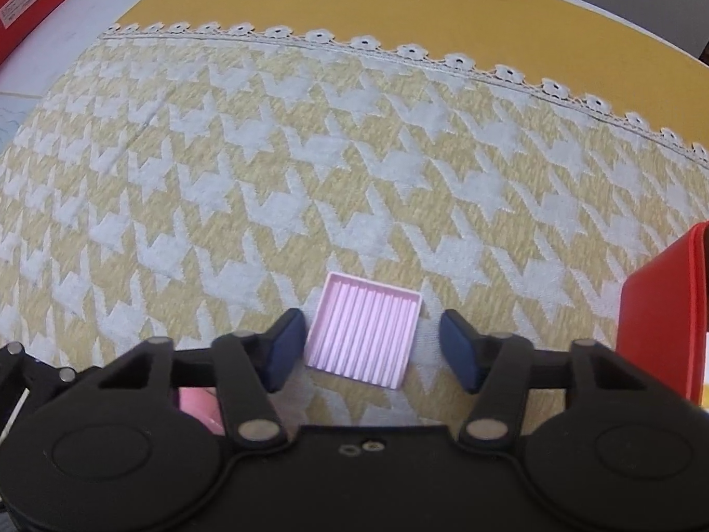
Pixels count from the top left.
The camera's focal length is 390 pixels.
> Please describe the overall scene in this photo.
A black gripper with two fingers extends over a table covered by a cream and white patterned cloth with a lace-like edge. A small pink ribbed item lies on the cloth between the fingers, and part of another pink object is visible behind the gripper on the left. Red objects are partly visible at the right edge and in the upper left corner, and a yellow-brown surface appears beyond the cloth.
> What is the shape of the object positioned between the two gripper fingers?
The object is roughly square.
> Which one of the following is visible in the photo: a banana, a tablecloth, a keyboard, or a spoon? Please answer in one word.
Tablecloth
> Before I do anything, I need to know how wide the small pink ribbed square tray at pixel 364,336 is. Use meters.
Approx. 0.044 m
